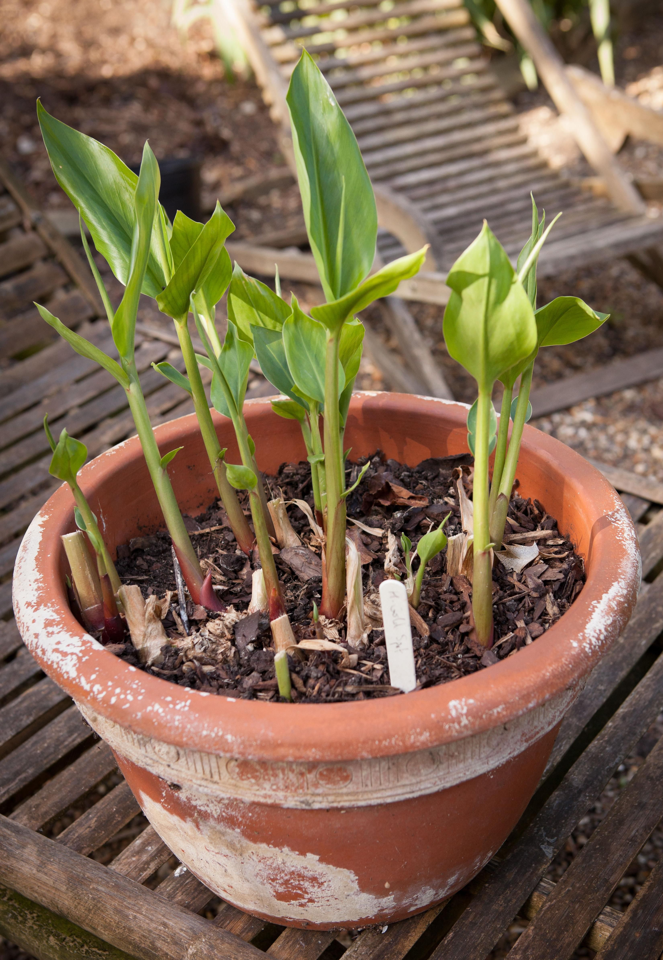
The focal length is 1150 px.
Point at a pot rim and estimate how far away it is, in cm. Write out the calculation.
Position in the image: (330, 718)
Opposite edges: (37, 660), (627, 617)
Size in the image = sqrt((627 - 37)^2 + (660 - 617)^2) = 592 px
Real size ≈ 33.8 cm
Depth = focal length * real size / size in the image = 1150 * 33.8 / 592 = 65.7 cm
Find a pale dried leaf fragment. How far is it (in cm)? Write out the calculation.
Position in the image: (354, 596)
Opposite edges: (348, 537), (358, 646)
Size in the image = sqrt((358 - 348)^2 + (646 - 537)^2) = 109 px
Real size ≈ 7.0 cm
Depth = focal length * real size / size in the image = 1150 * 7.0 / 109 = 73.9 cm
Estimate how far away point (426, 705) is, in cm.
63.0
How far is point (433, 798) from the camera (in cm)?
68.0
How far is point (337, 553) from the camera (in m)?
0.74
